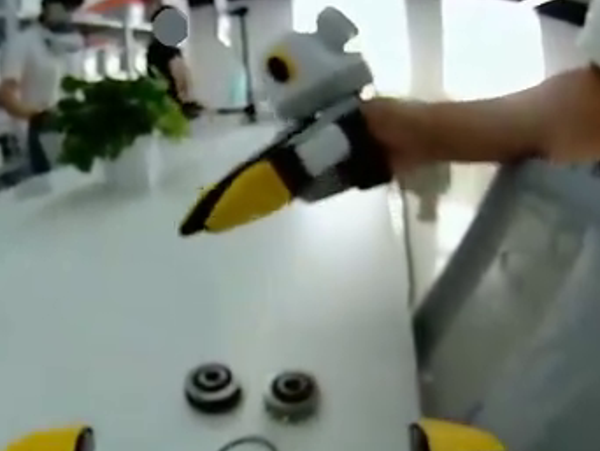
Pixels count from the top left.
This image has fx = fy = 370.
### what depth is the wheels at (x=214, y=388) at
I'd say 245 mm.

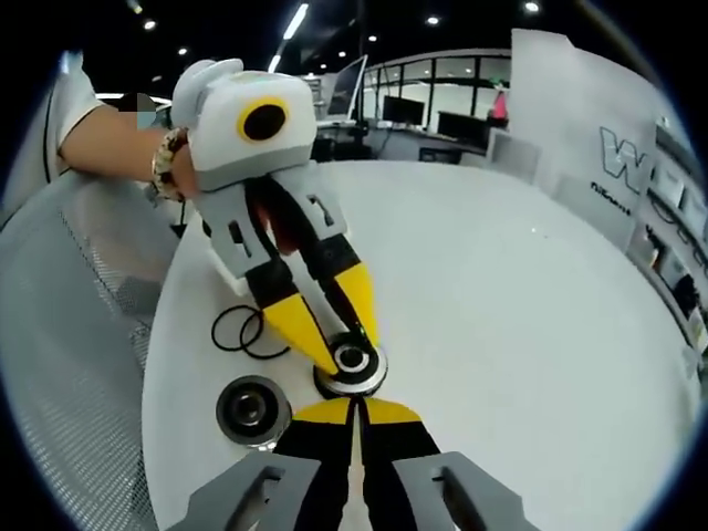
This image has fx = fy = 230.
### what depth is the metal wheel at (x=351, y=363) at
I'd say 126 mm.

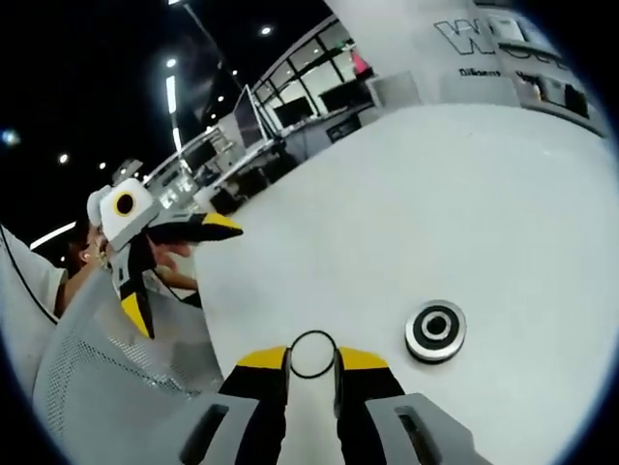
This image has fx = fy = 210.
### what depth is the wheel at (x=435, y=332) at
I'd say 102 mm.

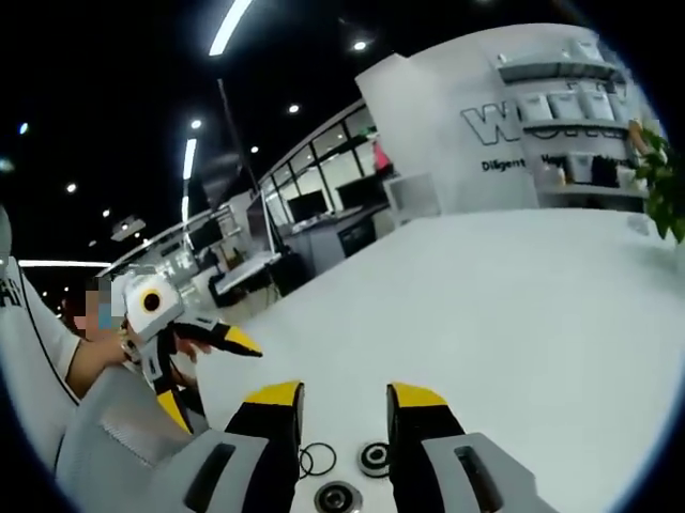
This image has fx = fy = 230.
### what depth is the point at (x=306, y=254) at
I'd say 2557 mm.

